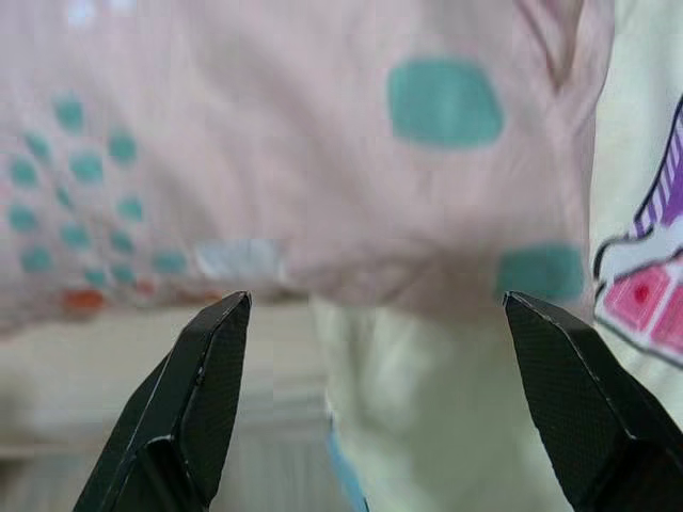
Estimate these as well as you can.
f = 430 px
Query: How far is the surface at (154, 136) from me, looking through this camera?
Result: 17.4 centimetres.
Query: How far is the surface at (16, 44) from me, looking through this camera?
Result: 17.9 centimetres.
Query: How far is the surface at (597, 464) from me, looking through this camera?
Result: 7.3 centimetres.
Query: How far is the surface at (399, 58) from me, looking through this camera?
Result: 15.1 centimetres.
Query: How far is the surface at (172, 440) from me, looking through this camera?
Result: 6.6 centimetres.
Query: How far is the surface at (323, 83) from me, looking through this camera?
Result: 15.7 centimetres.
